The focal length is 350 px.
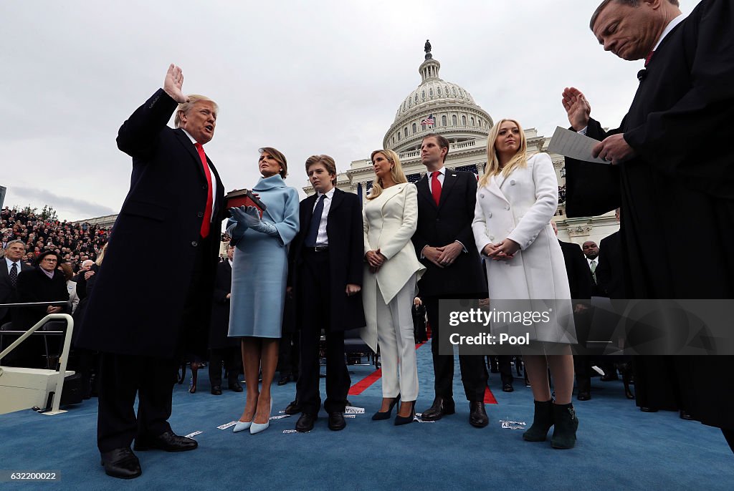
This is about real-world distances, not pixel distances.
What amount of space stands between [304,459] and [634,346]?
1.60 meters

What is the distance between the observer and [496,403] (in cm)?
338

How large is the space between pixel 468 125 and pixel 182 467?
58.1 metres

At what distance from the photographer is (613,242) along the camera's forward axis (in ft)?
13.6

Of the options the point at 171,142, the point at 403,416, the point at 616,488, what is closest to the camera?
the point at 616,488

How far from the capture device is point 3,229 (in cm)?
1548

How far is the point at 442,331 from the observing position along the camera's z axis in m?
2.74

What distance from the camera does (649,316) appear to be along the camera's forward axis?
1151 mm

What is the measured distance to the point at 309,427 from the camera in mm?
2375

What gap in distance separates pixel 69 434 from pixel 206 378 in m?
3.63

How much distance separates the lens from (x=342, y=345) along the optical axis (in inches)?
107

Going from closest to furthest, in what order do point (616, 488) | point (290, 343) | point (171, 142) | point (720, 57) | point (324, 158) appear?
point (720, 57) < point (616, 488) < point (171, 142) < point (324, 158) < point (290, 343)

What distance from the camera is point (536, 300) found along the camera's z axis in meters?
2.11

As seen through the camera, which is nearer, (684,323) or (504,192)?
(684,323)

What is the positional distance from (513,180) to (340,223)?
130cm

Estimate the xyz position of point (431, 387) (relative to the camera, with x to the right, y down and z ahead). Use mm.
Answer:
(814, 1786, 4375)

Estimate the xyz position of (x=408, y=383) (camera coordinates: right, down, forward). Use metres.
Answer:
(0.31, 1.04, 2.64)

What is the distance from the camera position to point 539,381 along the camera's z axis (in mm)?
2170

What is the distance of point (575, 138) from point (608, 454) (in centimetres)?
167

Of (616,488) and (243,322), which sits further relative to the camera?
(243,322)

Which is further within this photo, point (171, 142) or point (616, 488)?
point (171, 142)

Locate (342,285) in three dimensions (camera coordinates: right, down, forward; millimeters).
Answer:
(-181, 300, 2627)

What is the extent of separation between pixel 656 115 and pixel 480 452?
1.76 m
